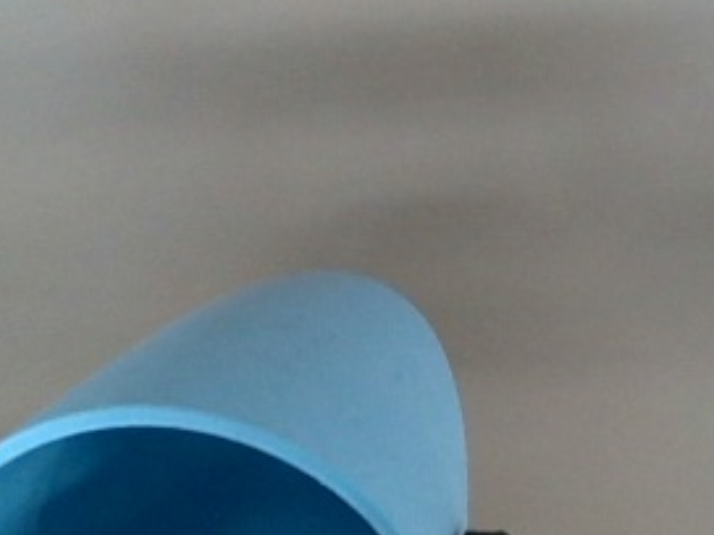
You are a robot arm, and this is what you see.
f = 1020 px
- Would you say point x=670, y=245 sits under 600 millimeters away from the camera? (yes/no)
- yes
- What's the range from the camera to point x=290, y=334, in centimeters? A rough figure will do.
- Somewhere near 18 centimeters.
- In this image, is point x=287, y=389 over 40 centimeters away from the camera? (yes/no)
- no
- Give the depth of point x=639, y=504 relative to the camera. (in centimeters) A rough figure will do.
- Point x=639, y=504 sits about 35 centimeters away.
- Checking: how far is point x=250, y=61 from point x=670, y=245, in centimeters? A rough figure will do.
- Straight line: 15 centimeters.
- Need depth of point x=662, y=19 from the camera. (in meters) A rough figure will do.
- Point x=662, y=19 sits about 0.30 meters away.
